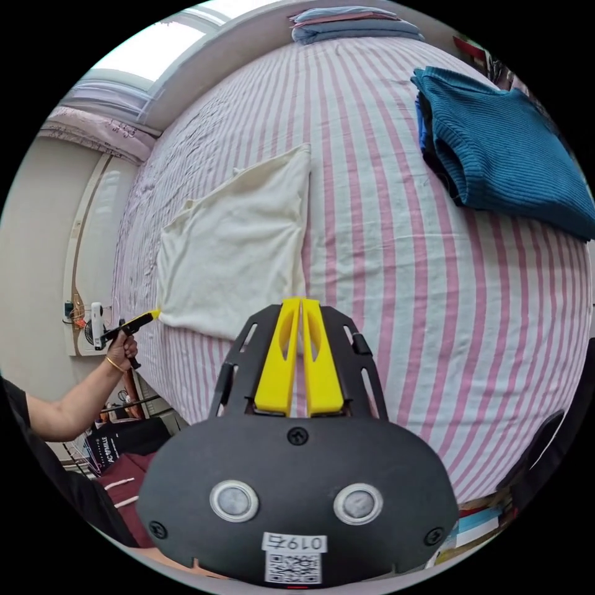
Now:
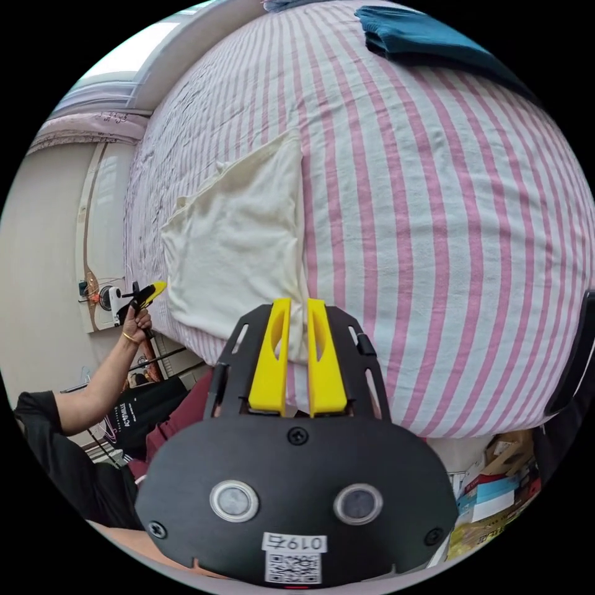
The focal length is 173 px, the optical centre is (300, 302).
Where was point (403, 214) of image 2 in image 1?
[405, 411]
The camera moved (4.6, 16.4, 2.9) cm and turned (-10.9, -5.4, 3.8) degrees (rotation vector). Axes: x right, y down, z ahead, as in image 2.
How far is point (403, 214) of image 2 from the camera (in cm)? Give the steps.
Match in image 1: (405, 411)
Lens distortion: too large to triangulate
Estimated depth ≈ 13.0 cm
